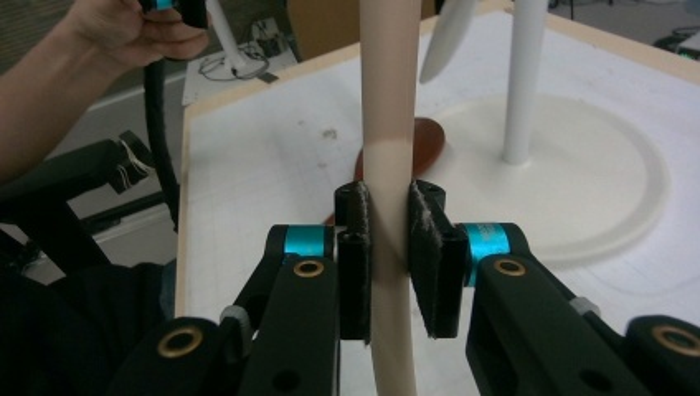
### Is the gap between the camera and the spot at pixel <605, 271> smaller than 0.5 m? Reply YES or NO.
YES.

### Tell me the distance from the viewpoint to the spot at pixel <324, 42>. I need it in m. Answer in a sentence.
The z-distance from the camera to the spot at pixel <324, 42> is 1.818 m.

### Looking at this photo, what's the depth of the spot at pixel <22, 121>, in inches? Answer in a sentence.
The spot at pixel <22, 121> appears at a camera distance of 12.9 in.

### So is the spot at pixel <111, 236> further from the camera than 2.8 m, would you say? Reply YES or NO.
NO.

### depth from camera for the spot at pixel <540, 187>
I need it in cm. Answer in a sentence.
The camera is separated from the spot at pixel <540, 187> by 27.6 cm.

